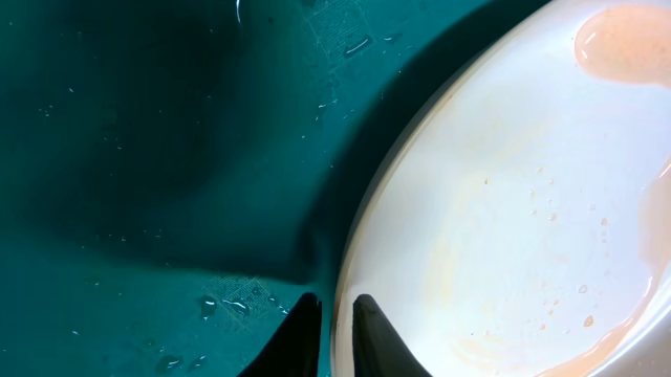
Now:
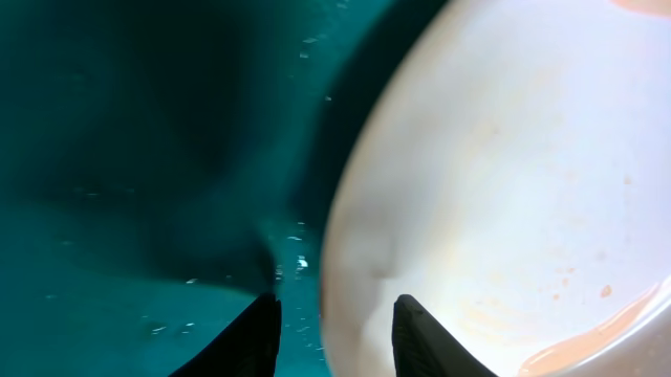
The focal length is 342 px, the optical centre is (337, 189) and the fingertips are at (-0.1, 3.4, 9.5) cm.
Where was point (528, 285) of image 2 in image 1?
[519, 316]
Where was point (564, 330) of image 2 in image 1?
[553, 358]
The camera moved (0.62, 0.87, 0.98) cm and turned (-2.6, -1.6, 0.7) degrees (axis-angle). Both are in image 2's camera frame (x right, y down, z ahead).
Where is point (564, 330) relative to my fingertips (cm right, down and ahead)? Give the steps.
In image 1: (553, 358)
Lens distortion: small
Corrected for the turn = (553, 358) rotated by (2.6, 1.6, -0.7) degrees = (564, 339)
Parallax in y = 339 − 330 = 9 px, too small to triangulate
Depth by eye ≈ 14.4 cm
Right of the camera ≈ 9.7 cm
Down from the camera ≈ 6.0 cm
Offset = (right, down, depth) − fingertips = (9.7, 6.0, 14.4) − (-0.1, 3.4, 9.5) = (9.8, 2.6, 4.9) cm
Between the fingers? no
